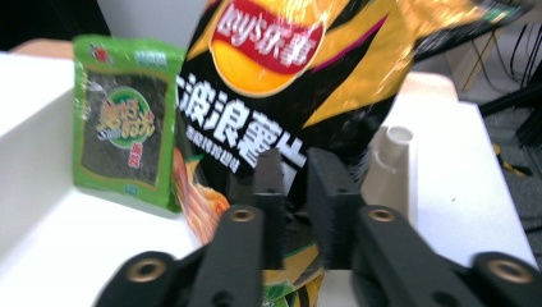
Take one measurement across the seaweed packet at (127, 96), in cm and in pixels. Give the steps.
True span ≈ 12.8 cm
Endpoints: (123, 194), (130, 39)
Span in pixels = sqrt((130 - 123)^2 + (194 - 39)^2) = 155 px
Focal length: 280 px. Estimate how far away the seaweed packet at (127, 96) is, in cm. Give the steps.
Distance from the camera = focal length * true span / span in pixels = 280 * 12.8 / 155 = 23.1 cm
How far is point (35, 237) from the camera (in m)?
0.231
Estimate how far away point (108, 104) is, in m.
0.234
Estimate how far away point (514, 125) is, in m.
1.161
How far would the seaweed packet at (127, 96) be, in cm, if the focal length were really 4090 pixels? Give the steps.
Distance from the camera = focal length * true span / span in pixels = 4090 * 12.8 / 155 = 337.8 cm
